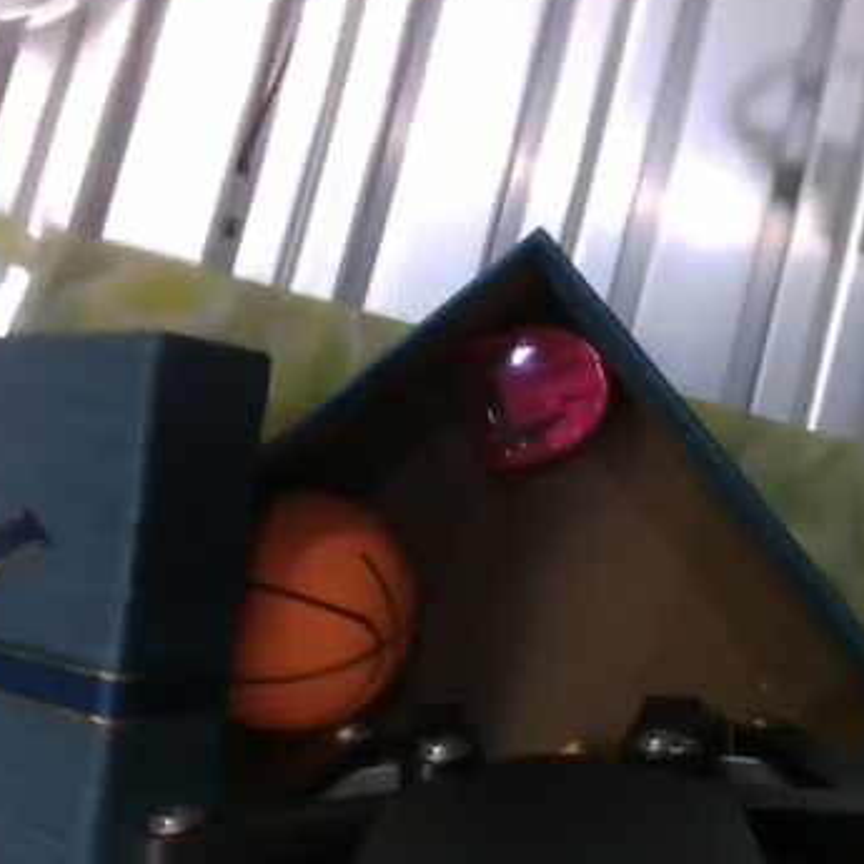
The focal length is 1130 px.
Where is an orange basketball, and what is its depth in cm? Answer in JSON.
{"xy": [329, 609], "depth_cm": 26.6}
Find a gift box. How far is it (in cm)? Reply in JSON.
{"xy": [11, 477], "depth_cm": 24.4}
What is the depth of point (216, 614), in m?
0.243
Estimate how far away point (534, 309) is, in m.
0.310
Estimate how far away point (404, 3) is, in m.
0.346
